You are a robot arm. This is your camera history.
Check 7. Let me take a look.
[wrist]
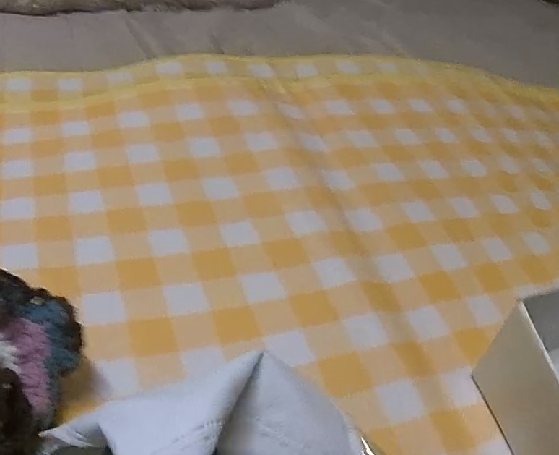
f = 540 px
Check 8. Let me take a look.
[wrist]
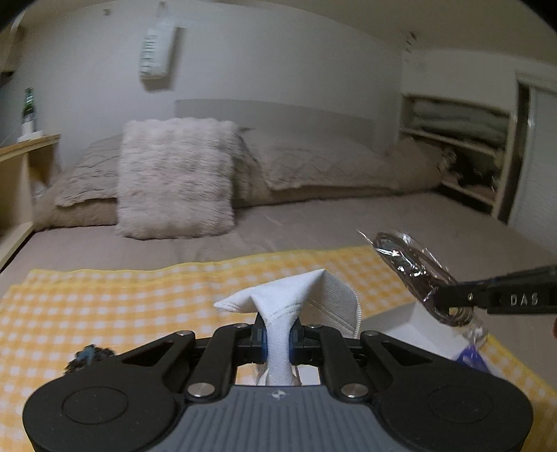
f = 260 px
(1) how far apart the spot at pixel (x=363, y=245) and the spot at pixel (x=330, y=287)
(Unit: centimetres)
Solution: 62.8 cm
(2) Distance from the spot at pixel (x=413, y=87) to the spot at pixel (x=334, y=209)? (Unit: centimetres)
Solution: 117.9 cm
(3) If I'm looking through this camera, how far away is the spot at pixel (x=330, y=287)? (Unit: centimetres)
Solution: 14.6 cm
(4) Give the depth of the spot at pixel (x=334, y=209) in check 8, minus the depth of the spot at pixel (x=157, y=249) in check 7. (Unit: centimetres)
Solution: 70.0 cm
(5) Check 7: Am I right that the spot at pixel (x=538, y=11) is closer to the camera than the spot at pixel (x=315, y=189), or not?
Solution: no
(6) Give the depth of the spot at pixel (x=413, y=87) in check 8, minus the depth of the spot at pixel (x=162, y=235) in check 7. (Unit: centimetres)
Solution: 98.6 cm
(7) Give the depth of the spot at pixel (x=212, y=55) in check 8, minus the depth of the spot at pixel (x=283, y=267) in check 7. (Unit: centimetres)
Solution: 61.4 cm
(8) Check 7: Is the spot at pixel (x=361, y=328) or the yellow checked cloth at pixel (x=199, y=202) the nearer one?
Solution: the spot at pixel (x=361, y=328)
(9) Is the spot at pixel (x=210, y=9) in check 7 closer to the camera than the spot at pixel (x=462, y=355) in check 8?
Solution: no
